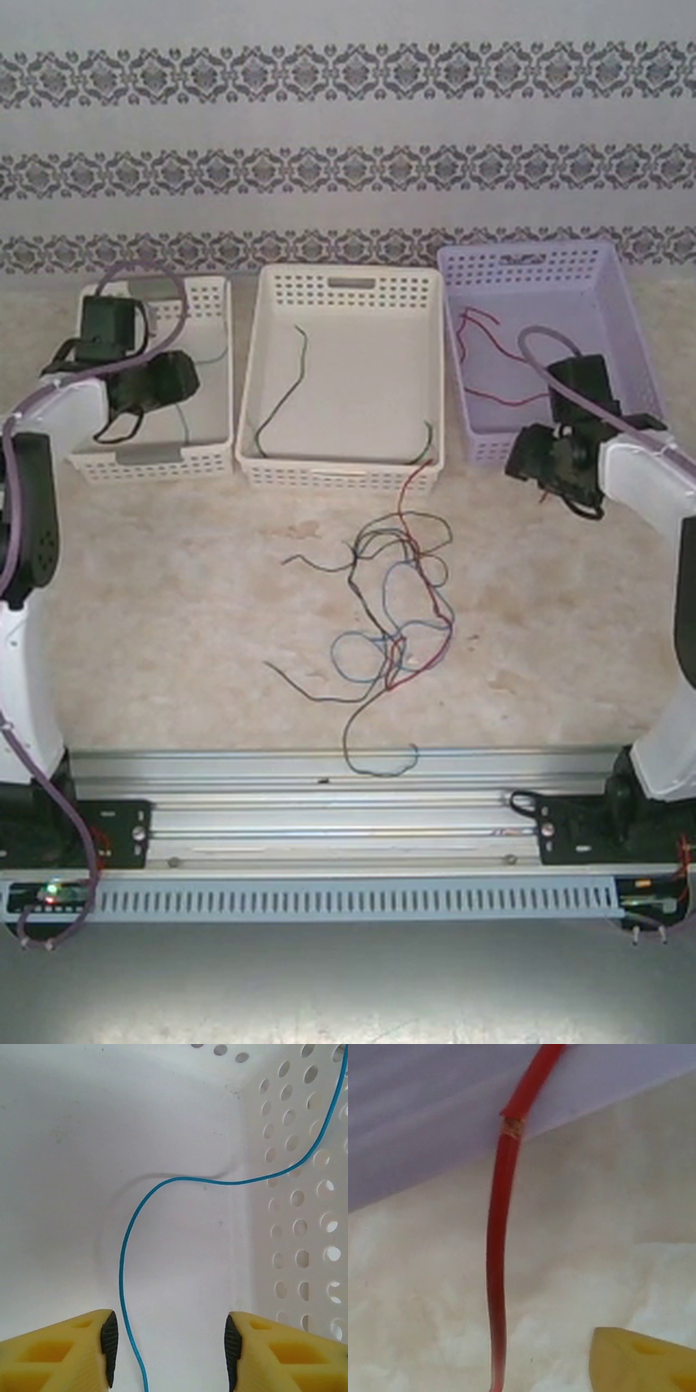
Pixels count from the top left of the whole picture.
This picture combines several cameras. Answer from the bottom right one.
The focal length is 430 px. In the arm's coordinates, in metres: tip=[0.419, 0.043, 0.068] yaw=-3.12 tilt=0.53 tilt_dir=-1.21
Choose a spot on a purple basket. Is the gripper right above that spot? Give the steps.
Purple basket: pixel (385, 1086)
Spot straight below the gripper: (492, 1297)
Offset right in the picture: about -0.036 m
Offset up in the picture: about 0.075 m
Picture right, in the arm's axes = (cos(yaw), sin(yaw)) = (cos(-3.12), sin(-3.12)) = (-1.000, -0.022)
Picture up, in the arm's axes = (-sin(yaw), cos(yaw)) = (0.022, -1.000)
Move = offset right * picture right + offset up * picture up = -0.036 * (-1.000, -0.022) + 0.075 * (0.022, -1.000) = (0.038, -0.074) m
New position = tip + move = (0.419, 0.043) + (0.038, -0.074) = (0.457, -0.031) m
Length of the move = sqrt(0.038^2 + (-0.074)^2) = 0.083 m
Lined up (within 0.02 m)? 0.083 >= 0.02, so no
